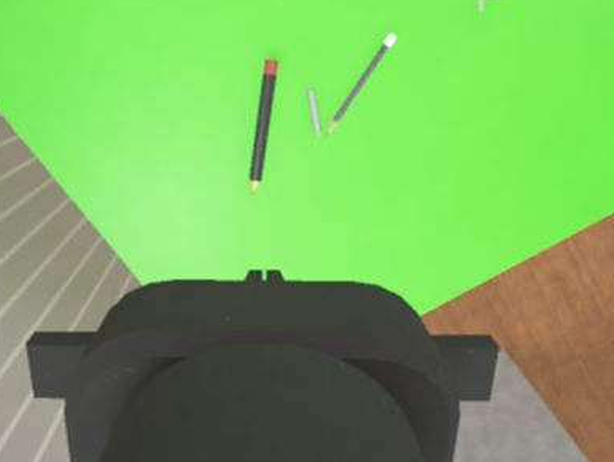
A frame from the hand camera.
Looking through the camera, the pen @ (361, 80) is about 17.3 in away.
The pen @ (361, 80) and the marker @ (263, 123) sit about 4.2 in from each other.
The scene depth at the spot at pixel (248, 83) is 17.2 in.
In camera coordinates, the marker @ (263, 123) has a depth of 17.4 in.
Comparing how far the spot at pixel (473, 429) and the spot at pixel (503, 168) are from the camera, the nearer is the spot at pixel (503, 168).
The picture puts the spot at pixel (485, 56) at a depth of 17.7 in.
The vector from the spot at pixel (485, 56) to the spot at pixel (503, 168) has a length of 4.8 in.
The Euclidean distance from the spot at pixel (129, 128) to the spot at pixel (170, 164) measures 2.2 in.
